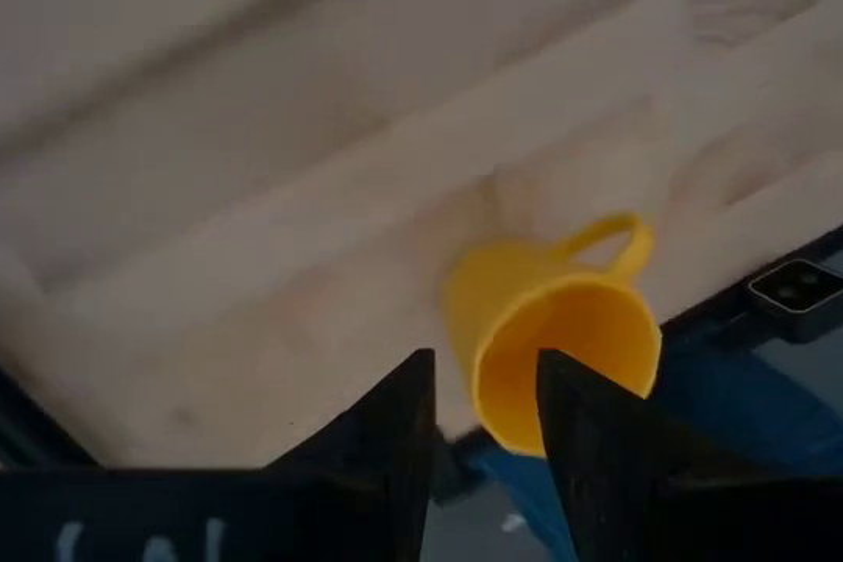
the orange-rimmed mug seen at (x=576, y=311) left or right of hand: right
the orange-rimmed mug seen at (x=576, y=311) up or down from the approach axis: down
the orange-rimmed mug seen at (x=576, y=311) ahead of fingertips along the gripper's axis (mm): 147
